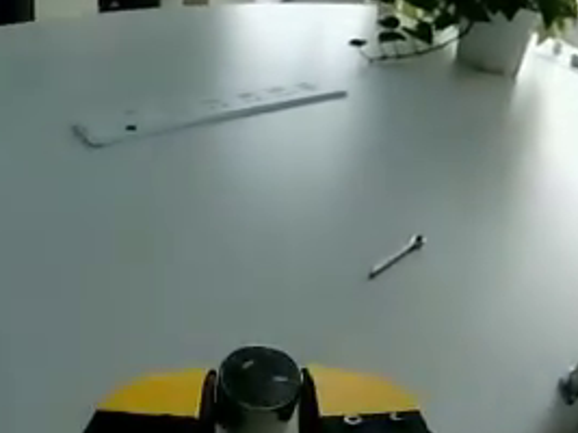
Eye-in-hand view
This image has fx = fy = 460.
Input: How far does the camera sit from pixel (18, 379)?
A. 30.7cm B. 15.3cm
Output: B
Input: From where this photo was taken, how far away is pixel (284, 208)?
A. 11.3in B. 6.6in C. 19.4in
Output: A
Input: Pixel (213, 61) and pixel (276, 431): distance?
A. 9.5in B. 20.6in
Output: B
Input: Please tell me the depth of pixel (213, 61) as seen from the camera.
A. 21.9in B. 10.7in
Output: A
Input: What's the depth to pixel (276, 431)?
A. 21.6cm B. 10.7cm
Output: B
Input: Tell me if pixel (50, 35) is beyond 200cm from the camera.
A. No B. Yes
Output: A
